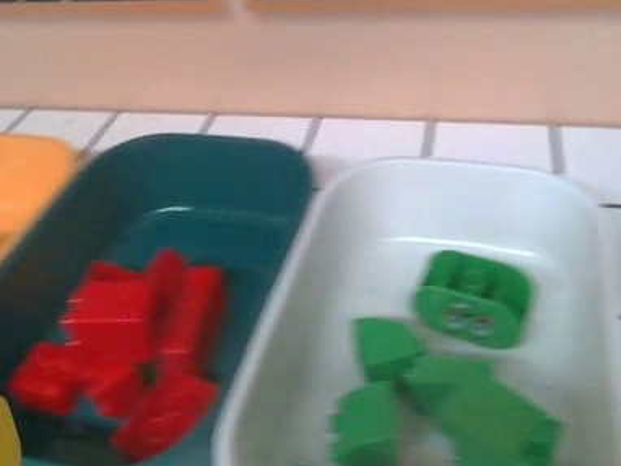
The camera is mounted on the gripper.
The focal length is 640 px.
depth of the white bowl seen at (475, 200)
40.1 cm.
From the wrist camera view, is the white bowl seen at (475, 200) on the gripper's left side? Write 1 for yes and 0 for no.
0
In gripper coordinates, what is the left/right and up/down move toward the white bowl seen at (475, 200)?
9.9 cm right and 11.3 cm down.
